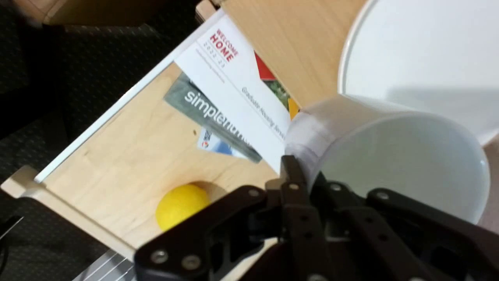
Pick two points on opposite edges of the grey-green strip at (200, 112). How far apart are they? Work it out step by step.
Physical size ≈ 13.0 cm
Endpoints: (172, 85), (243, 155)
Apparent size = √((243 − 172)² + (155 − 85)²) = 100 px
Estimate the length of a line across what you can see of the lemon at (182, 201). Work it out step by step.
Physical size ≈ 6.8 cm
Endpoints: (156, 218), (203, 189)
Apparent size = √((203 − 156)² + (218 − 189)²) = 55 px
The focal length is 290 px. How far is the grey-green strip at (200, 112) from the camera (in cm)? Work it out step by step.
Depth = focal length × physical size ÷ apparent size = 290 × 13.0 ÷ 100 = 37.7 cm
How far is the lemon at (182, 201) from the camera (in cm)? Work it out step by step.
Depth = focal length × physical size ÷ apparent size = 290 × 6.8 ÷ 55 = 35.9 cm
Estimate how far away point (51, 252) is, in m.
1.155
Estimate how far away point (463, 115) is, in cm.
37.8
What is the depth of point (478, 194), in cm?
16.8
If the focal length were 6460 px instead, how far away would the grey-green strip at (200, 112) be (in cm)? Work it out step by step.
Depth = focal length × physical size ÷ apparent size = 6460 × 13.0 ÷ 100 = 839.8 cm
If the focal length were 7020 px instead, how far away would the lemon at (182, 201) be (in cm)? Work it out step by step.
Depth = focal length × physical size ÷ apparent size = 7020 × 6.8 ÷ 55 = 867.9 cm
